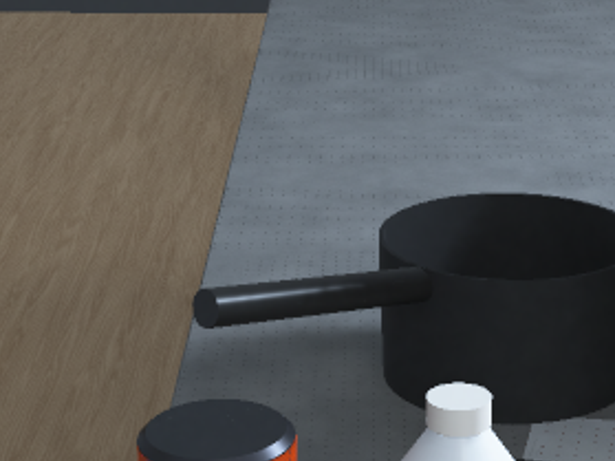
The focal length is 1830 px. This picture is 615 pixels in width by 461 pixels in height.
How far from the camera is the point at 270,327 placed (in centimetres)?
127.5

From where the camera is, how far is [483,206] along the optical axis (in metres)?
1.242

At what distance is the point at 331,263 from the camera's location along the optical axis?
4.570 feet

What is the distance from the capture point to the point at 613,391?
1139 millimetres

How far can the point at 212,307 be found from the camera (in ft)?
3.258

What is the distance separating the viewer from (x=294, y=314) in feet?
3.386

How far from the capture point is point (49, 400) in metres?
2.897
